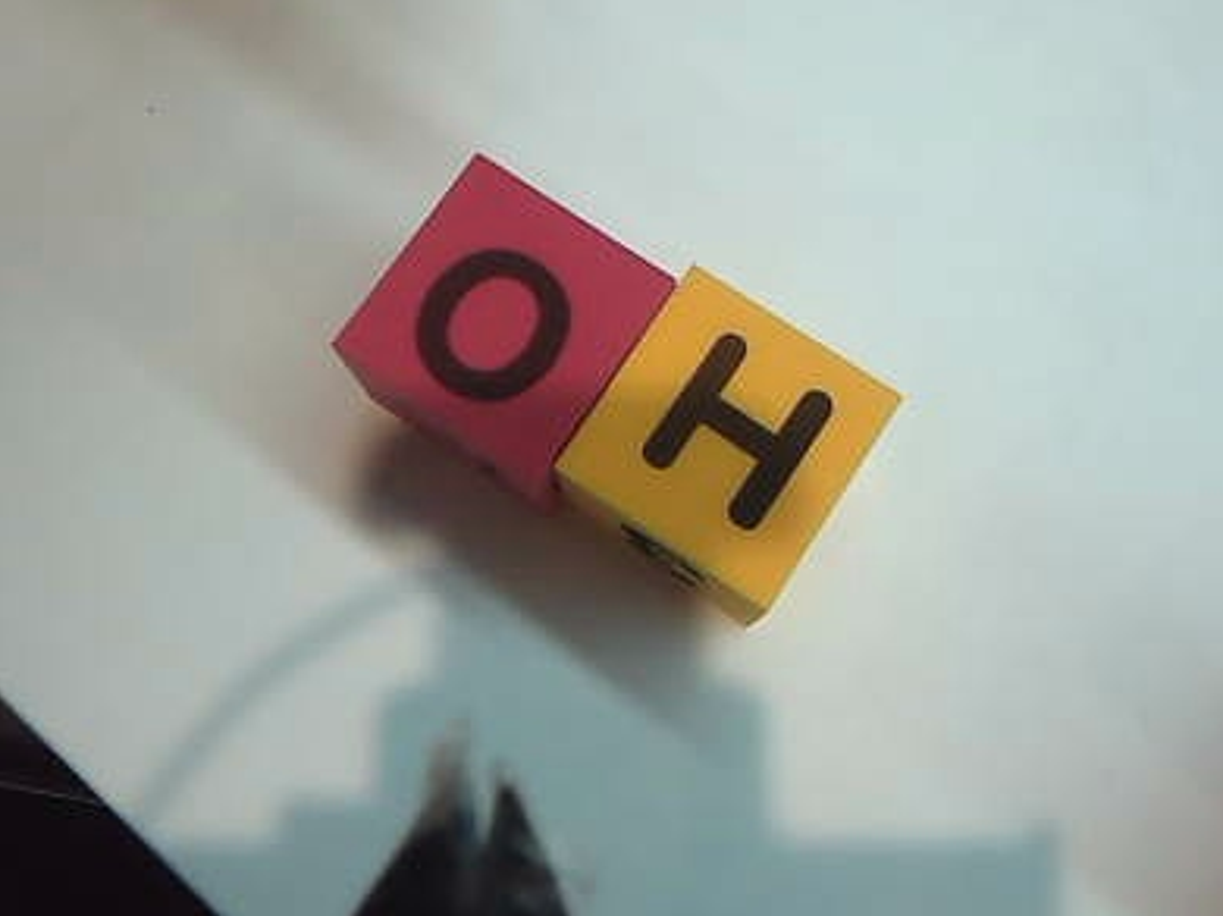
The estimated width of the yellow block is 4.8 centimetres.
